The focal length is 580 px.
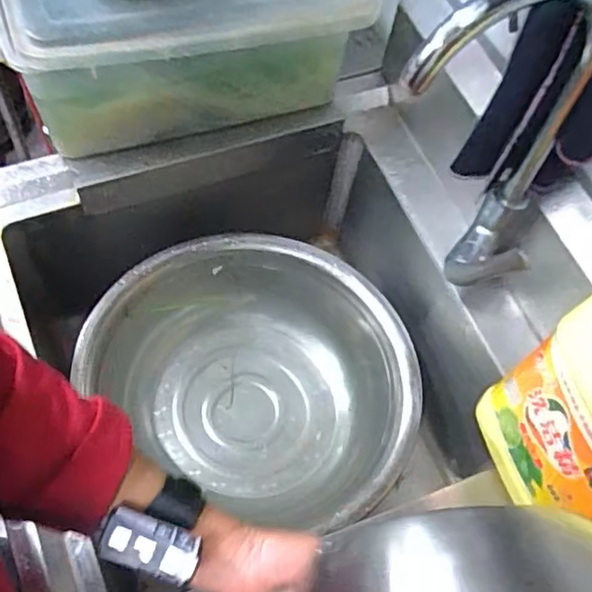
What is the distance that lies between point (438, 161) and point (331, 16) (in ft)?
0.767

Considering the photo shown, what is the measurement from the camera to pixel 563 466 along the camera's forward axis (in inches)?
21.02

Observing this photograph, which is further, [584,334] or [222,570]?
[584,334]

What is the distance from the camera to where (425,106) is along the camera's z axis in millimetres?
929

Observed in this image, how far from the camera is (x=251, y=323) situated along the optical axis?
93.9 cm

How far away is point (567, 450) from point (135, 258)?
63.4 cm

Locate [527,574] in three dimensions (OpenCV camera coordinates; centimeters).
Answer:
(12.0, 14.6, 28.8)

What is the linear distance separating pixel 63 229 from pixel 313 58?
15.62 inches

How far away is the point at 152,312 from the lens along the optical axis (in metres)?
0.875

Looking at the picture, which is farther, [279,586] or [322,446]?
[322,446]

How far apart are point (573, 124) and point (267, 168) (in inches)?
16.66

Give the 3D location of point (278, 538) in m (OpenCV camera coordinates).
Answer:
(-0.014, 0.192, 0.427)

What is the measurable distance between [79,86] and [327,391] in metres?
0.523

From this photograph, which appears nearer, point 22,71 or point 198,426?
point 22,71

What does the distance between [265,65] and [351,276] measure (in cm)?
29.8

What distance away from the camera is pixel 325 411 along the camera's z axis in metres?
0.884

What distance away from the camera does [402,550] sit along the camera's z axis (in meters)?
0.322

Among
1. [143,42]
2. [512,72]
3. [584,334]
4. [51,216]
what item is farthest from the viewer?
[51,216]

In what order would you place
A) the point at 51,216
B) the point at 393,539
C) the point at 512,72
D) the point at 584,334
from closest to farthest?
the point at 393,539 → the point at 584,334 → the point at 512,72 → the point at 51,216

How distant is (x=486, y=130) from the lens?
0.676 m

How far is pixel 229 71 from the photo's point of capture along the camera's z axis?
78.4 centimetres

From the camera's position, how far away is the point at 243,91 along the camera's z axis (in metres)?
0.821

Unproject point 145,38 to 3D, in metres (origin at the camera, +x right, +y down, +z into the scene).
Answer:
(-0.170, -0.271, 0.710)
